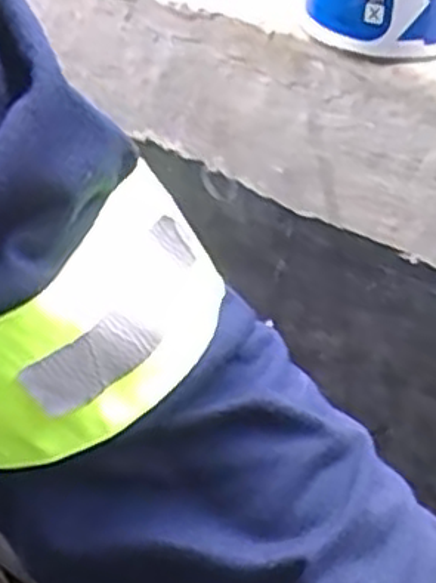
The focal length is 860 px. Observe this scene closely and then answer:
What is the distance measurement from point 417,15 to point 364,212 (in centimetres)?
12.5

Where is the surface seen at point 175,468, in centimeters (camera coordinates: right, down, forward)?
(-1.3, 5.5, 26.6)

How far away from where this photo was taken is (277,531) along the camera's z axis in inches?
10.33

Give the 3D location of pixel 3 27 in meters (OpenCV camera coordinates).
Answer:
(-0.056, -0.069, 0.232)

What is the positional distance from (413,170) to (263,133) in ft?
0.347

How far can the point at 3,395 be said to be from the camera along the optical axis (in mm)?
234

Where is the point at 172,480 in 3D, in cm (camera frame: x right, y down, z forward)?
(-1.4, 5.8, 26.5)

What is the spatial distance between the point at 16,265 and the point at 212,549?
0.104m

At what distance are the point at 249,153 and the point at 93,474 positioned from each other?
0.340 meters

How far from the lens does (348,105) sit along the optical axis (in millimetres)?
497

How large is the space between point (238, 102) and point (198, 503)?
340 mm

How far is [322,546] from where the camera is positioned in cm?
25.2

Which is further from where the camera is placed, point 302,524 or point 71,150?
point 302,524

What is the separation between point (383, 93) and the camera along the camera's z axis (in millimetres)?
475

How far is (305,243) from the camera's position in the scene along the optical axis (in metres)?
0.579

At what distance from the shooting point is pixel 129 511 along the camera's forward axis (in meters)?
0.262

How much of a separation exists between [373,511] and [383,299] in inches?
12.33

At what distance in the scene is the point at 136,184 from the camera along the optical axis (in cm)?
26.5

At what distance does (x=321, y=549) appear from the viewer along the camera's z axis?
9.92 inches
